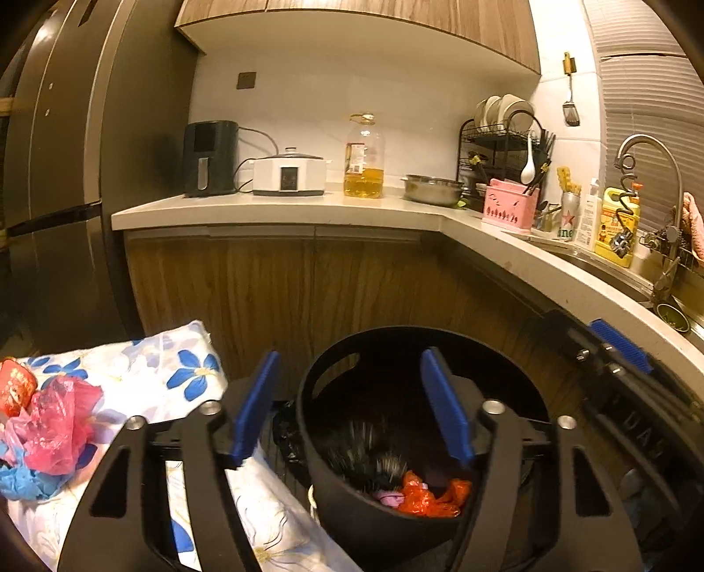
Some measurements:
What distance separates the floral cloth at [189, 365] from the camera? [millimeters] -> 312 mm or so.
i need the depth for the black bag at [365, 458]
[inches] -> It's about 11.0 in away.
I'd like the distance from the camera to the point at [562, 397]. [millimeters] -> I'd say 291 mm.
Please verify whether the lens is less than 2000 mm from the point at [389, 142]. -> yes
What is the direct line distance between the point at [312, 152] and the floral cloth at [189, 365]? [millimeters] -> Roughly 1045 mm.
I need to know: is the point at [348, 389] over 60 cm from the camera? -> no
